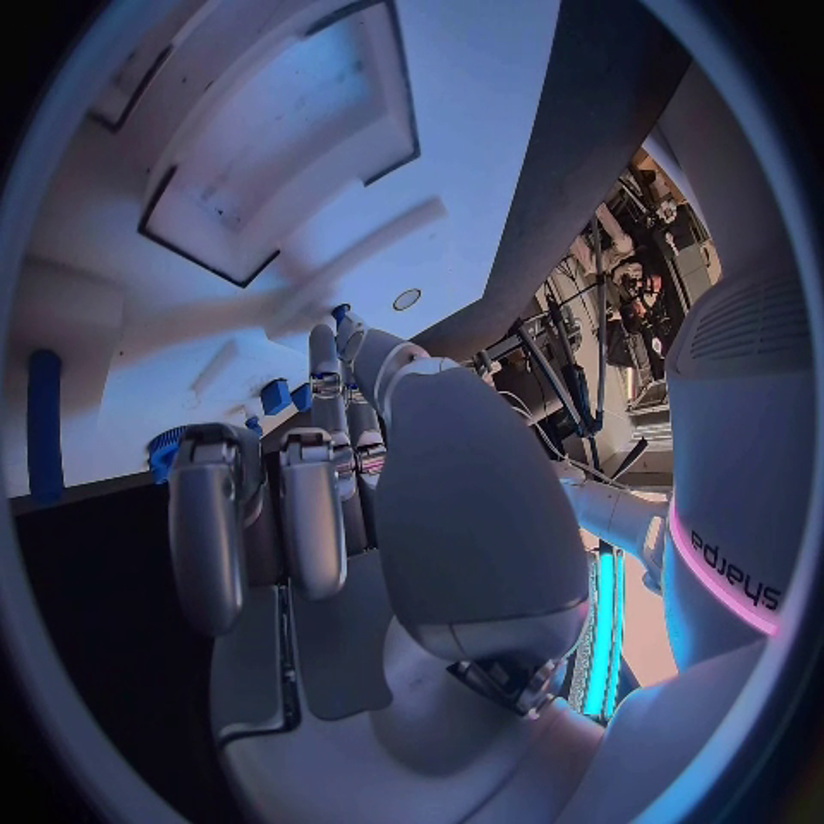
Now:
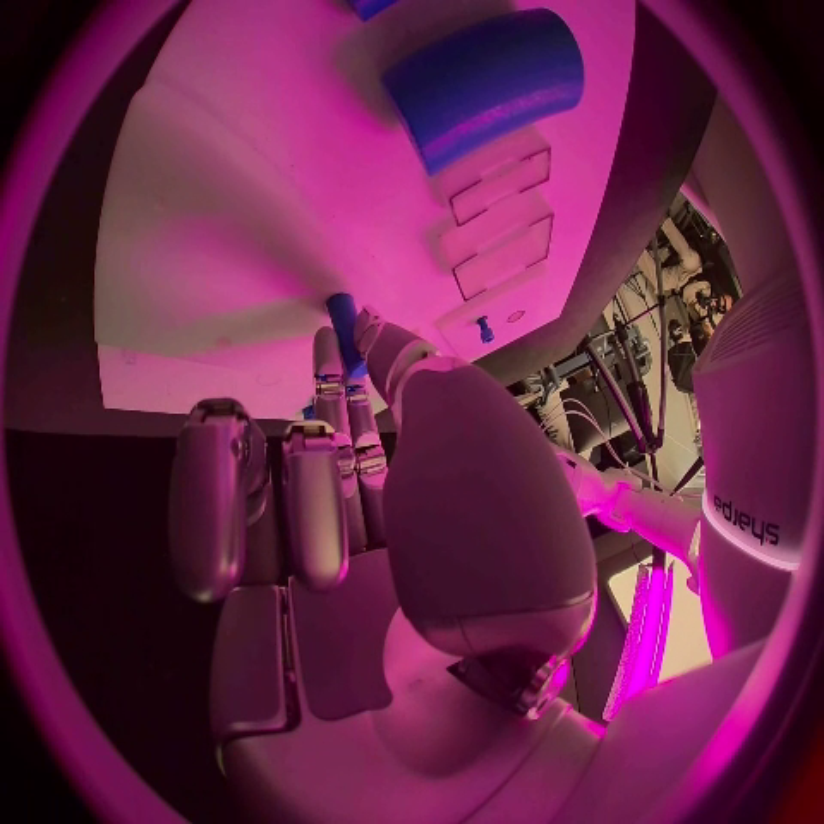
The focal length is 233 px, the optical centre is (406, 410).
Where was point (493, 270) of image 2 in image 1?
[287, 203]
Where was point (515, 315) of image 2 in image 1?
[405, 296]
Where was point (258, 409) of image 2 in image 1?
[97, 468]
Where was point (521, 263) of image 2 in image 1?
[360, 178]
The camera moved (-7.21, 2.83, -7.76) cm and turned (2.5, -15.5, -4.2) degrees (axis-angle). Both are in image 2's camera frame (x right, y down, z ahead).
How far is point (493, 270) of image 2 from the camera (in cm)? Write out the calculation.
In image 1: (287, 203)
Lens distortion: too large to triangulate
Depth ≈ 13.6 cm
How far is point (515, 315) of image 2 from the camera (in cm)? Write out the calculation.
In image 1: (405, 296)
Lens distortion: too large to triangulate
Depth ≈ 23.4 cm
